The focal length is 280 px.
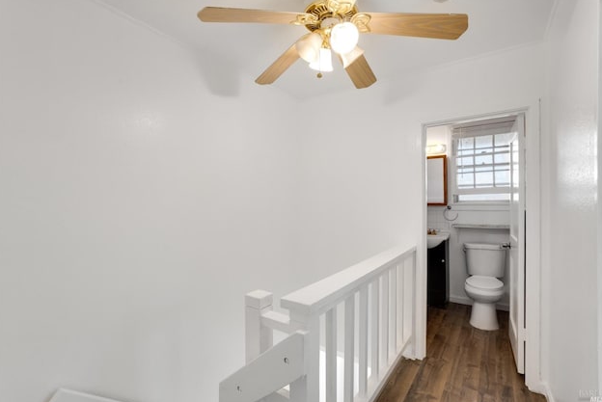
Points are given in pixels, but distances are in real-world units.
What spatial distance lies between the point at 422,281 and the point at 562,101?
1.44 metres

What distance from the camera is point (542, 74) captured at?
1782 mm

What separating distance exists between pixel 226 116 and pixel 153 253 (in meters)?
1.09

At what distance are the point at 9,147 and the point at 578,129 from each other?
2284 millimetres

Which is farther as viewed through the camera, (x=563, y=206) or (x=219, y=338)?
(x=219, y=338)

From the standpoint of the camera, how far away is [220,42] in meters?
1.85

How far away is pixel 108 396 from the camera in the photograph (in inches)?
56.6

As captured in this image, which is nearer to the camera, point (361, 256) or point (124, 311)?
point (124, 311)

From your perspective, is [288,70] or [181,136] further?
[288,70]

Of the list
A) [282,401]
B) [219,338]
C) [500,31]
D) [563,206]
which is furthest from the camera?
[219,338]

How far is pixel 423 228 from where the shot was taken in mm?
2206

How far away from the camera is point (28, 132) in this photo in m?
1.23

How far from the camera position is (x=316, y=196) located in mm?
2780

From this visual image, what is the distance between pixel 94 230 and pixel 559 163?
94.2 inches

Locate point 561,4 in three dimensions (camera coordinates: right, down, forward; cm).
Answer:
(125, -94, 134)

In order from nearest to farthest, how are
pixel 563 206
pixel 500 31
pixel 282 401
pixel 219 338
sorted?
pixel 282 401
pixel 563 206
pixel 500 31
pixel 219 338

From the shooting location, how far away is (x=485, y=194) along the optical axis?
323 centimetres

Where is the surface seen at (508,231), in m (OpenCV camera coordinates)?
(2.31, 0.34, 3.10)

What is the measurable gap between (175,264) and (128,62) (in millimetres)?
1194

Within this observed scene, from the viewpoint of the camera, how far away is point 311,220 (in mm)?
2821

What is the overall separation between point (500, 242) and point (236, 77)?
3.22 metres

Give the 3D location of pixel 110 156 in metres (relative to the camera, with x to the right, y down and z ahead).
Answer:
(-1.00, -0.23, 1.49)

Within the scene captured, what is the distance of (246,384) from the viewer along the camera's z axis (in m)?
1.08
